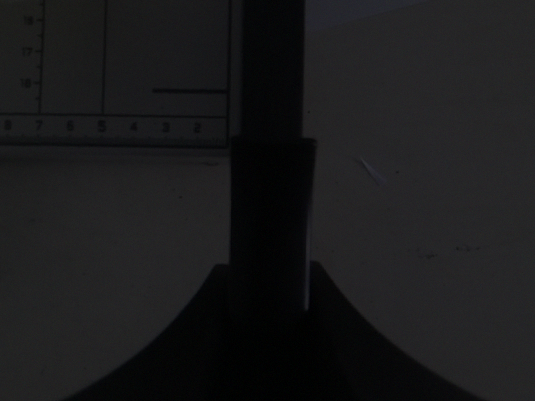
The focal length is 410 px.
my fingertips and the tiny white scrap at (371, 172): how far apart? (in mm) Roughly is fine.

It's 70 mm.

